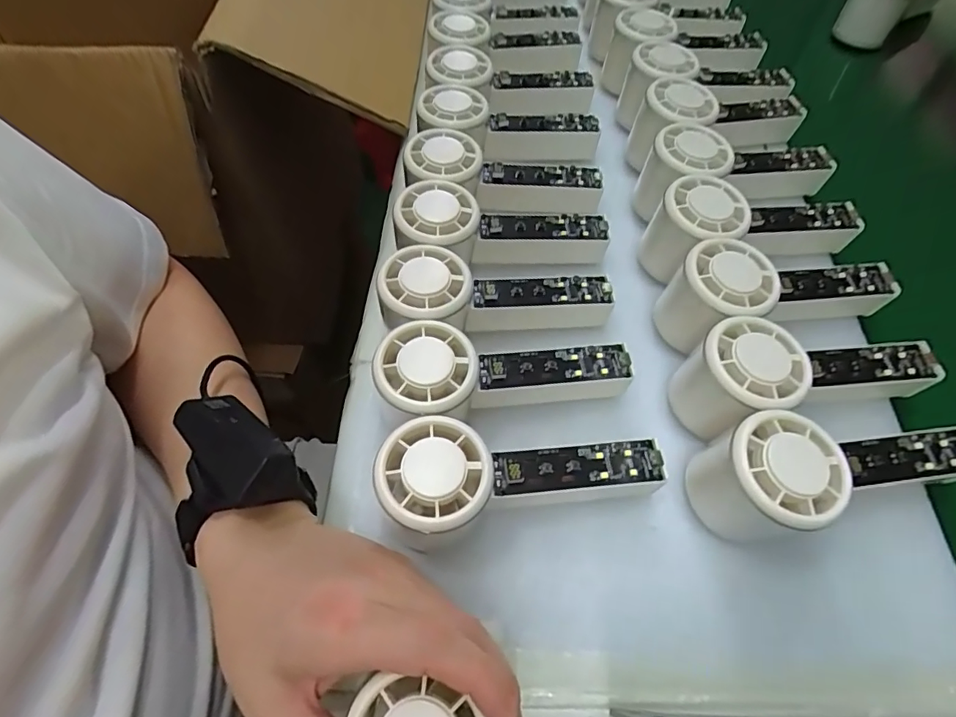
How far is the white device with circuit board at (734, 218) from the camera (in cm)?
36.7
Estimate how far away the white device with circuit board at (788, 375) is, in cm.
30.5
